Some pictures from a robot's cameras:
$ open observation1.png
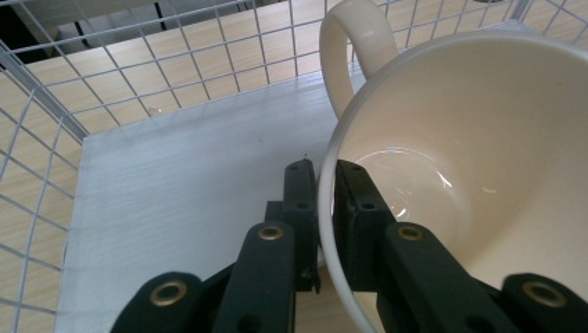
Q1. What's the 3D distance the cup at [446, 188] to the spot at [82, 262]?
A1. About 0.212 meters apart.

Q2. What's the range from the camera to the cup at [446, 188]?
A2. About 0.163 meters.

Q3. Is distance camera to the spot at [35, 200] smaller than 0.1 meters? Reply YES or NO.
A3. NO

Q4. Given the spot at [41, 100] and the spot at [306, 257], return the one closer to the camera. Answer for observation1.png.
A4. The spot at [306, 257].

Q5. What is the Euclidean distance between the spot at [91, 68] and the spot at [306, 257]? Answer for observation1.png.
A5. Approximately 0.341 meters.

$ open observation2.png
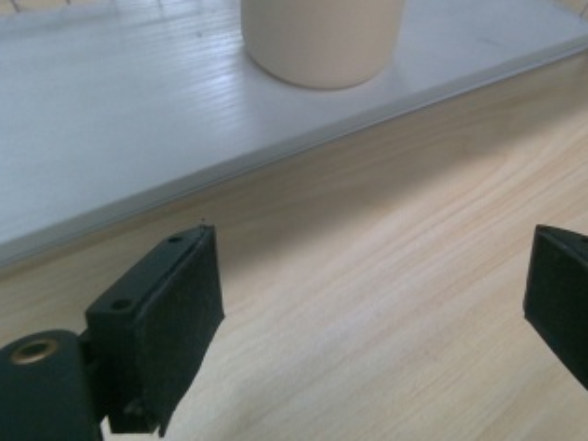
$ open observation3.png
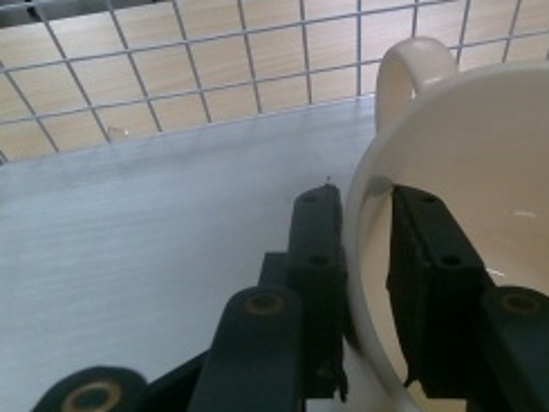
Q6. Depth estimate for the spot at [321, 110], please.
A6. Somewhere near 0.236 meters.

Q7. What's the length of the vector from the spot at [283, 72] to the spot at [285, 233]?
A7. Best guess: 0.124 meters.

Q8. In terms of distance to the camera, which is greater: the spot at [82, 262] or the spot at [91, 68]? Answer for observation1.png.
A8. The spot at [91, 68], I'd say.

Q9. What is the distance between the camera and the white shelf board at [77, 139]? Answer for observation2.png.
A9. Maybe 0.187 meters.

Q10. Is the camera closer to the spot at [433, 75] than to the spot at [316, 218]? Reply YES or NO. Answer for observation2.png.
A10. NO

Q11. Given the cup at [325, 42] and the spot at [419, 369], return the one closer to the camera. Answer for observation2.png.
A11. The closer one is the spot at [419, 369].

